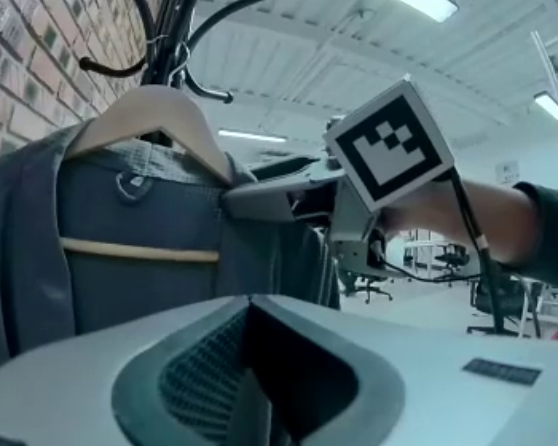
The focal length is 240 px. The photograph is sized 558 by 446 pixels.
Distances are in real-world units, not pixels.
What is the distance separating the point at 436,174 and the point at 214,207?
0.608 ft

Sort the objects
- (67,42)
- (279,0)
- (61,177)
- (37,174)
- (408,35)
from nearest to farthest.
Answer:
(37,174)
(61,177)
(67,42)
(279,0)
(408,35)

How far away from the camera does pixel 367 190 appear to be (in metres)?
0.164

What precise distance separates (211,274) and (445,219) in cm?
21.3

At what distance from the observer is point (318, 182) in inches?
7.36

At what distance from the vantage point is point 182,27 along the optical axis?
0.235 m

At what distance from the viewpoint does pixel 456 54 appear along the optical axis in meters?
2.421

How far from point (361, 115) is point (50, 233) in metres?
0.245

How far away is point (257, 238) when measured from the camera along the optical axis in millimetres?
239

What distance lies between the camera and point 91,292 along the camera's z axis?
17.2 cm

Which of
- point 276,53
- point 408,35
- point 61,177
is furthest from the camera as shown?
point 276,53

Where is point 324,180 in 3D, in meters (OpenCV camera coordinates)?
(0.035, -0.032, 0.184)

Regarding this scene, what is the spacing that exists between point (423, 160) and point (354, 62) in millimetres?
3600

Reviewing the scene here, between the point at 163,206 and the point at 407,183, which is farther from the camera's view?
the point at 163,206

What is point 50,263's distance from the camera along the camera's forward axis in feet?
0.476

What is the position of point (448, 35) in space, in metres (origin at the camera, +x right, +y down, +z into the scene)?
(2.157, -2.126, 2.080)

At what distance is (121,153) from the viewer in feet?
0.618

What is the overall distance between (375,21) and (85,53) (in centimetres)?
295.1

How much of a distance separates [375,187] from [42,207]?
25.0 cm

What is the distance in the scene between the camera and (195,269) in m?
0.214

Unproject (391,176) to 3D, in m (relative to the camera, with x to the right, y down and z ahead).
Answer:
(0.077, -0.030, 0.157)

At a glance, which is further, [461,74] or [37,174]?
[461,74]

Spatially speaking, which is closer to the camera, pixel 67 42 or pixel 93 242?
pixel 93 242
